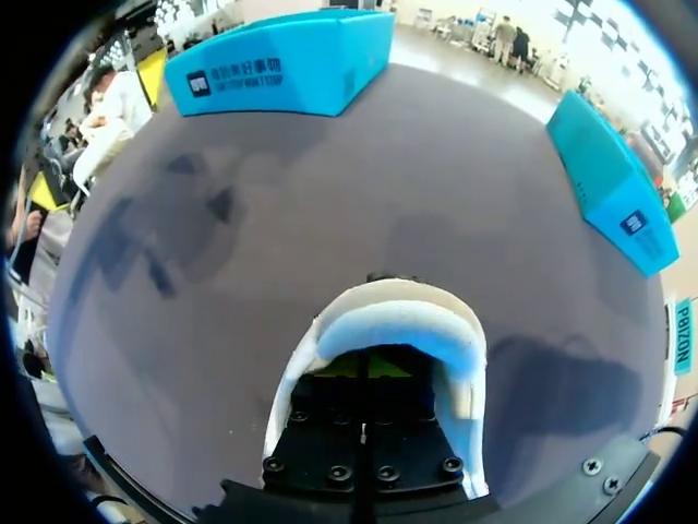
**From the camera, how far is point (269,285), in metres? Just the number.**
0.172

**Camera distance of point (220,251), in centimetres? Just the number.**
18.0

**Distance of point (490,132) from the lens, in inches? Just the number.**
11.2

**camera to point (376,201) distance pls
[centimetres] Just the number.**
20.8

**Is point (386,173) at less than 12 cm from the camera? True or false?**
false

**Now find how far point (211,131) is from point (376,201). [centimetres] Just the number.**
29.5

